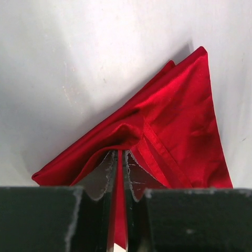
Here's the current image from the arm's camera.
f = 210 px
Measured against the claw, the napkin @ [177, 121] lies right.
The gripper's remaining advance to be level with the napkin @ [177, 121] is 4.5 cm.
